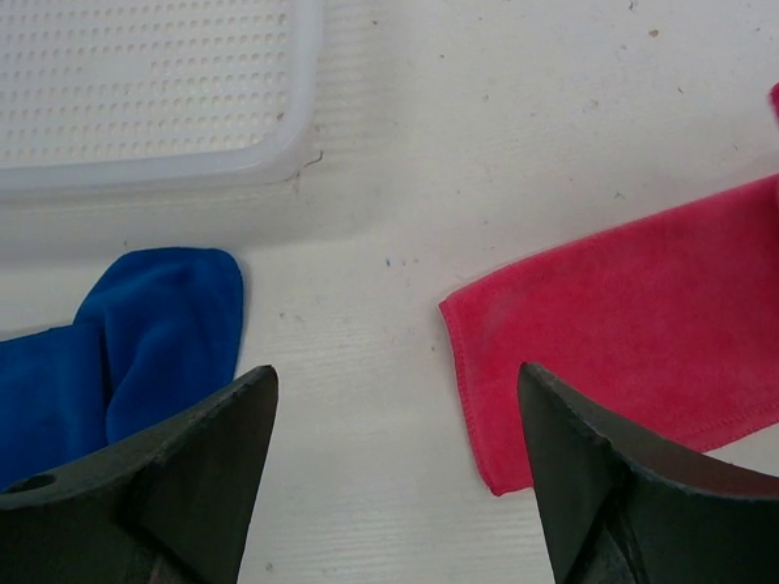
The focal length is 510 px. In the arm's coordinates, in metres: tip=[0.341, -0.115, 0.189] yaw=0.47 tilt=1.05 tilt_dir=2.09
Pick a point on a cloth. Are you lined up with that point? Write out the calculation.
Cloth: pixel (681, 316)
Going straight down, the gripper lands at: (432, 384)
Offset right in the picture ≈ 0.155 m
Offset up in the picture ≈ 0.040 m
Picture right, in the arm's axes = (cos(yaw), sin(yaw)) = (cos(0.47), sin(0.47)) = (0.892, 0.453)
Picture up, in the arm's axes = (-sin(yaw), cos(yaw)) = (-0.453, 0.892)
Move = offset right × picture right + offset up × picture up = 0.155 × (0.892, 0.453) + 0.040 × (-0.453, 0.892) = (0.120, 0.106) m
New position = tip + move = (0.341, -0.115) + (0.120, 0.106) = (0.461, -0.009) m
Distance to move = √(0.120² + 0.106²) = 0.160 m
Lined up (within 0.02 m)? 0.160 ≥ 0.02, so no
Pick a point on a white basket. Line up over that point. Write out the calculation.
White basket: pixel (144, 77)
Going straight down, the gripper lands at: (432, 384)
Offset right in the picture ≈ -0.210 m
Offset up in the picture ≈ 0.220 m
Picture right, in the arm's axes = (cos(yaw), sin(yaw)) = (cos(0.47), sin(0.47)) = (0.892, 0.453)
Picture up, in the arm's axes = (-sin(yaw), cos(yaw)) = (-0.453, 0.892)
Move = offset right × picture right + offset up × picture up = -0.210 × (0.892, 0.453) + 0.220 × (-0.453, 0.892) = (-0.287, 0.101) m
New position = tip + move = (0.341, -0.115) + (-0.287, 0.101) = (0.054, -0.014) m
Distance to move = √((-0.287)² + 0.101²) = 0.304 m
Lined up before moving (within 0.02 m)? 0.304 ≥ 0.02, so no
